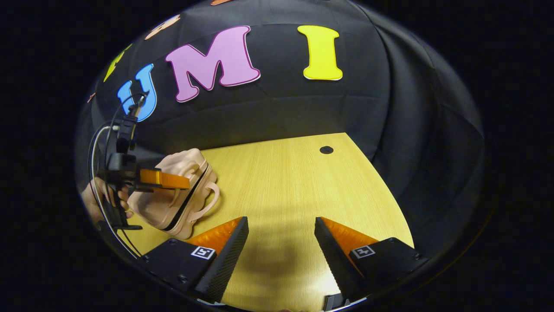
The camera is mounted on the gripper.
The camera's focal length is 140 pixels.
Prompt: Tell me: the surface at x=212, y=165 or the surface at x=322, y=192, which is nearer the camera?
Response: surface at x=322, y=192

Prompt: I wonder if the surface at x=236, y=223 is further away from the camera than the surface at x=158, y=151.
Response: nope

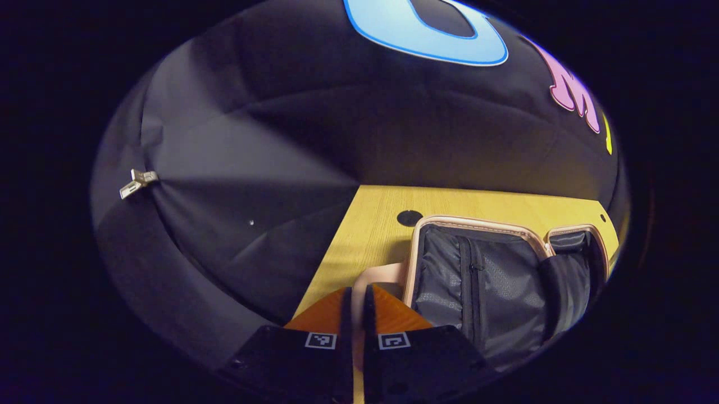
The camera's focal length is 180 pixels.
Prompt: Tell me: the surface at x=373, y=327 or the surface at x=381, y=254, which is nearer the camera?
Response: surface at x=373, y=327

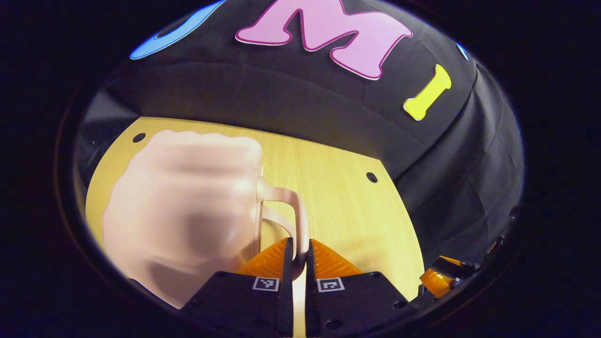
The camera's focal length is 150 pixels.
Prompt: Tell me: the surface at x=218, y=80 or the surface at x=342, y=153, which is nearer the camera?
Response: surface at x=218, y=80

